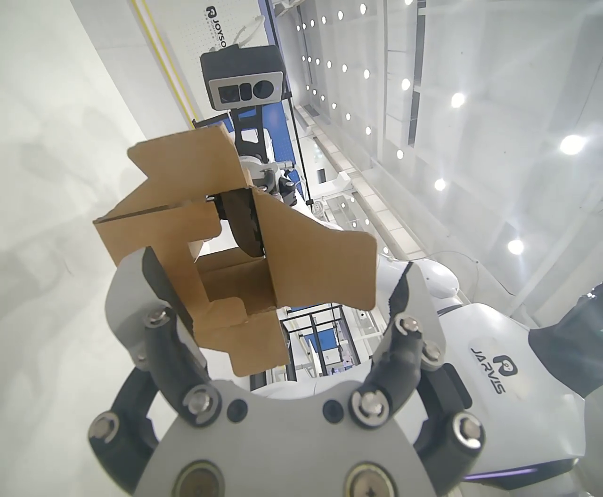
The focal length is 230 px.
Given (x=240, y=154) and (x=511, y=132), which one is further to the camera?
(x=511, y=132)

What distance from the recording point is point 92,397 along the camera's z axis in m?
0.225

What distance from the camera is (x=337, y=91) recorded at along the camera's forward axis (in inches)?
240.19

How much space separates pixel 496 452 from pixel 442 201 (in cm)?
486.2

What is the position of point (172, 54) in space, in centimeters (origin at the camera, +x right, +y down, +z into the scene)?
(-117.9, -202.7, 216.4)

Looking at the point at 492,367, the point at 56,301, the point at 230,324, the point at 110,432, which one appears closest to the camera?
the point at 110,432

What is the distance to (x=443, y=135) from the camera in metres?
3.703

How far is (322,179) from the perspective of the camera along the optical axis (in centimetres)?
637.4

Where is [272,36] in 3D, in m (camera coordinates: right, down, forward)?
(-0.162, -2.254, 2.228)

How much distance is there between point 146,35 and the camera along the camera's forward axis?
1938mm

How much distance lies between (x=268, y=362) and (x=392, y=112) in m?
5.803

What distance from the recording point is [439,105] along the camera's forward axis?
141.12 inches

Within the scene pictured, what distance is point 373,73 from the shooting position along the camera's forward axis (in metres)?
4.603

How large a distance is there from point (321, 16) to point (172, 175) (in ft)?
25.970

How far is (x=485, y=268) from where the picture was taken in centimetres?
362.3

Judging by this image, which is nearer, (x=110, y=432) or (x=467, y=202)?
(x=110, y=432)

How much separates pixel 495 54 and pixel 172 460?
445.1 cm

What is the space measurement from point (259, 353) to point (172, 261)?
0.249 feet

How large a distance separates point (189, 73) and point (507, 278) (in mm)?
5167

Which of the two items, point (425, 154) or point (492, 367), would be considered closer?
point (492, 367)

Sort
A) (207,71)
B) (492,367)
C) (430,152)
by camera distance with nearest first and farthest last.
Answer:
(207,71) → (492,367) → (430,152)

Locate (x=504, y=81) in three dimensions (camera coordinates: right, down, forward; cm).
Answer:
(274.3, -217.7, 256.0)

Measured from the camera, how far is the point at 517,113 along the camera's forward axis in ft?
8.401
